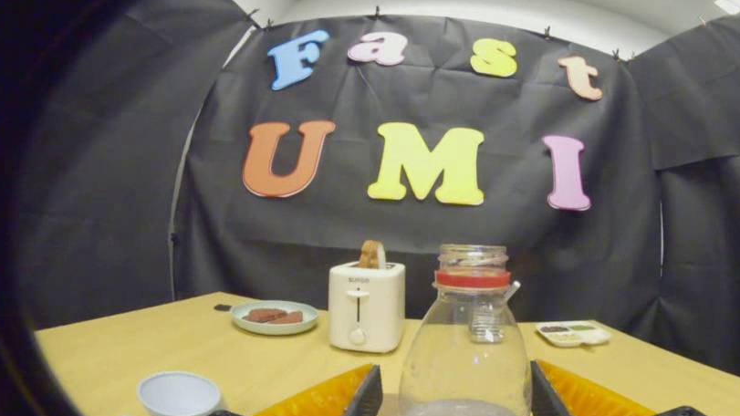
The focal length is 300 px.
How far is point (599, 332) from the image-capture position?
0.444m

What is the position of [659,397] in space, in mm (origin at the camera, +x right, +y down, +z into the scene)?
(329, 254, 151)

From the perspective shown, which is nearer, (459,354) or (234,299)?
(459,354)

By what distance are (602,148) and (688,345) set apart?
0.901m

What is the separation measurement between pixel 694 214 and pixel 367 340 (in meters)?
1.144

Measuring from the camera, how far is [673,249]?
647mm

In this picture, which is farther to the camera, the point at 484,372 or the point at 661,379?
the point at 661,379

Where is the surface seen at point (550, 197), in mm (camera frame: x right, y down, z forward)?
(551, -54, 808)

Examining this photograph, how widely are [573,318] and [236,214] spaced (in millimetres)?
1149

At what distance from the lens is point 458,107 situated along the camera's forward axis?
3.057 feet

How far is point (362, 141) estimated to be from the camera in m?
0.929

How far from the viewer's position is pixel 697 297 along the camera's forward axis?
0.484 meters

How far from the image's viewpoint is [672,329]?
1.796 ft

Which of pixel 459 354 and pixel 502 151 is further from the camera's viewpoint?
pixel 502 151

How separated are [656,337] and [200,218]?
5.702 feet

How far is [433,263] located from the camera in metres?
0.797

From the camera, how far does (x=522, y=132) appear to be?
884mm
